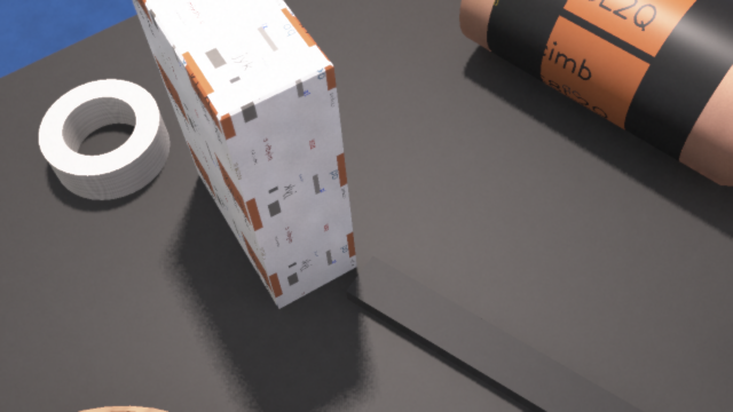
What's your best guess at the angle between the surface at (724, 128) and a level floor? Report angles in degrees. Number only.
65
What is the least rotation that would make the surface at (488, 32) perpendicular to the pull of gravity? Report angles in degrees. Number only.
87
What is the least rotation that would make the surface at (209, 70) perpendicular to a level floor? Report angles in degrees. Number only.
90
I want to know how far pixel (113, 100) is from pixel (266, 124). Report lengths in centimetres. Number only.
15.6
